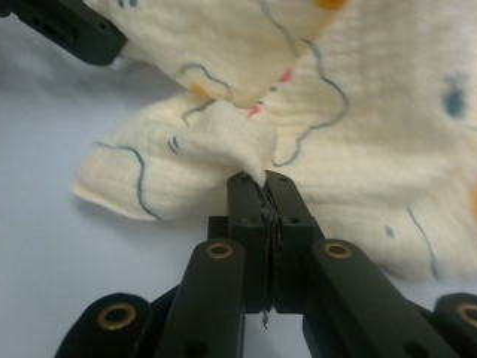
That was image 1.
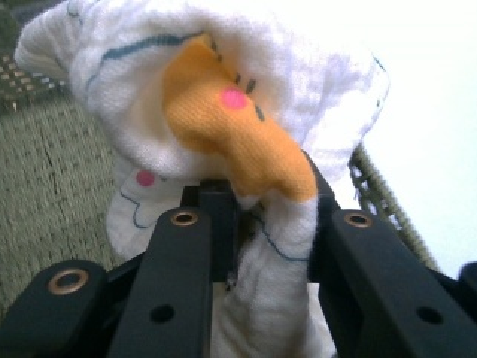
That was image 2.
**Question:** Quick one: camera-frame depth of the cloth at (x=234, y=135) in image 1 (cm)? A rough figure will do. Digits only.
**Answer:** 11

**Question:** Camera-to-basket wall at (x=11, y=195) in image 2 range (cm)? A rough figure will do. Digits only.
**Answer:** 27

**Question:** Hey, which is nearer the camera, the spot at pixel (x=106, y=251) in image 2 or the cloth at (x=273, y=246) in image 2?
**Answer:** cloth at (x=273, y=246) in image 2

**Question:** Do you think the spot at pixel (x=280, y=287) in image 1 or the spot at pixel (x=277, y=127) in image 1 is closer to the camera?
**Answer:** spot at pixel (x=280, y=287) in image 1

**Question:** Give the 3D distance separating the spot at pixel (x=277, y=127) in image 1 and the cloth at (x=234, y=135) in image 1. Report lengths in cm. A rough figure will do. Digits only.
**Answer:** 3

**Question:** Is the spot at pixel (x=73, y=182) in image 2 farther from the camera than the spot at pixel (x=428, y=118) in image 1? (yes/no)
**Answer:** Yes

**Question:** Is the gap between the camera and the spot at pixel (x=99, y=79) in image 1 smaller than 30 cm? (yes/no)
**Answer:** Yes

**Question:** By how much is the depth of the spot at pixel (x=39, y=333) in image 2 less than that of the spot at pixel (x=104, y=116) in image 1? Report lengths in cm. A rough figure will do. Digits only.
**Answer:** 11

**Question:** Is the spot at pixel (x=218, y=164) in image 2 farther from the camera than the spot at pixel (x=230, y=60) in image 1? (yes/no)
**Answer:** No

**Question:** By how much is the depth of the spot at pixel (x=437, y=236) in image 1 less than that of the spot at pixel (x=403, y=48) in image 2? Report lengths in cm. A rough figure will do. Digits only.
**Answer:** 29

